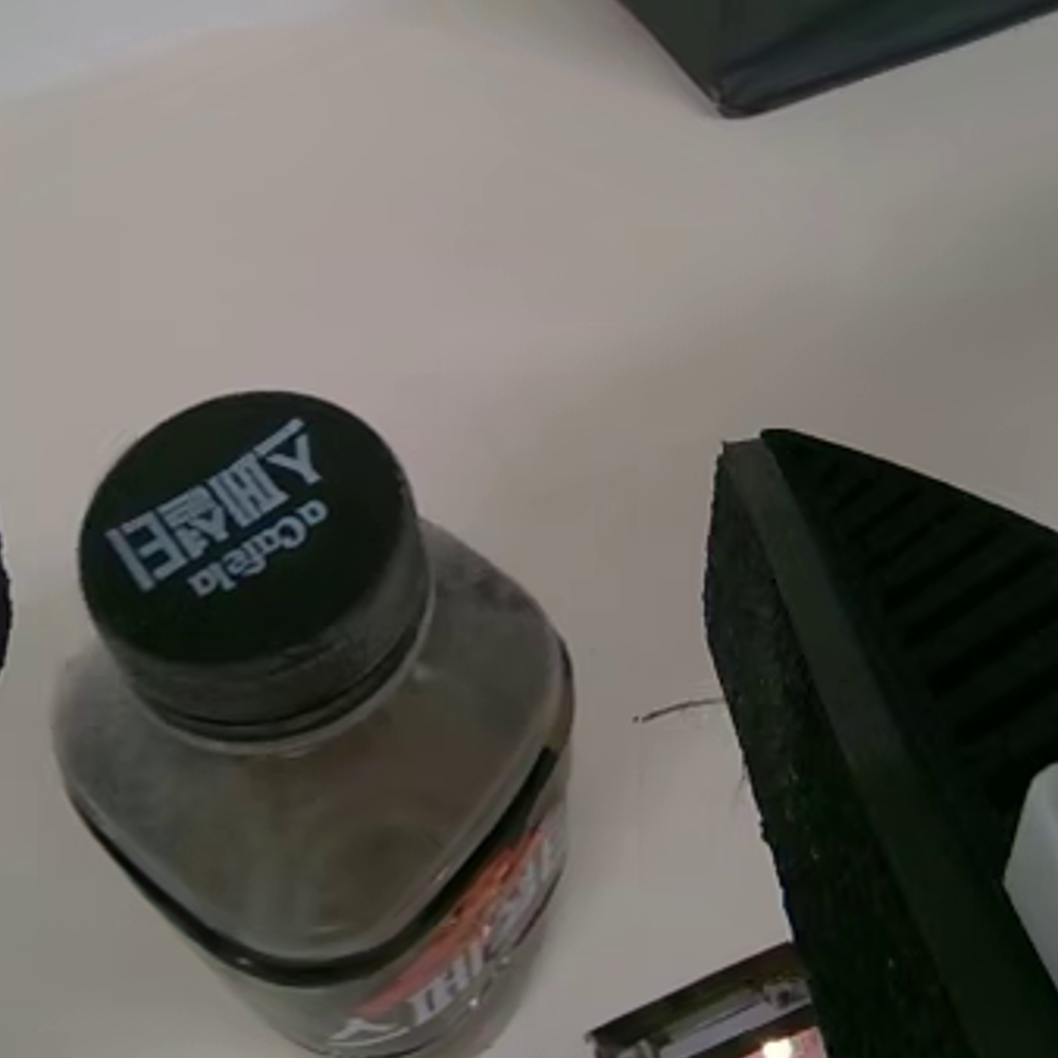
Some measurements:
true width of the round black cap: 3.7cm
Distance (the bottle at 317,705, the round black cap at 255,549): 1.9cm
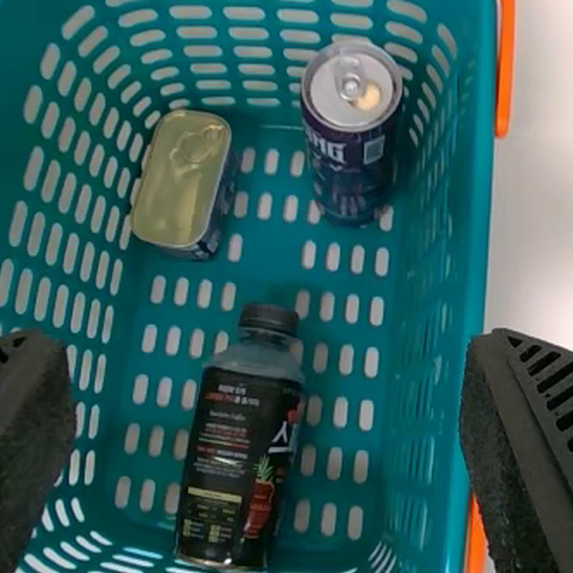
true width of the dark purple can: 5.0cm
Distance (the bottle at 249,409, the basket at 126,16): 25.8cm
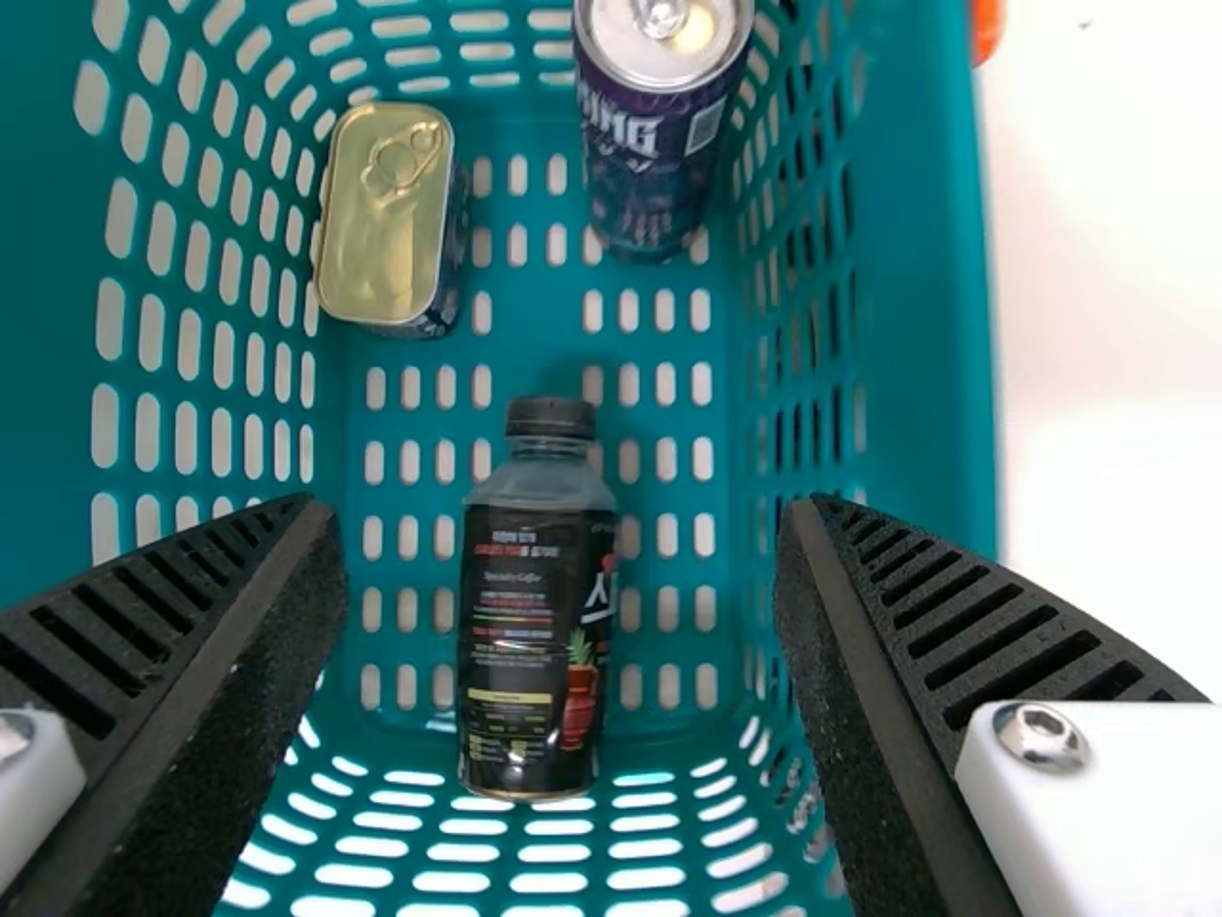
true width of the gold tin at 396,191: 6.4cm
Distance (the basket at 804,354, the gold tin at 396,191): 19.6cm
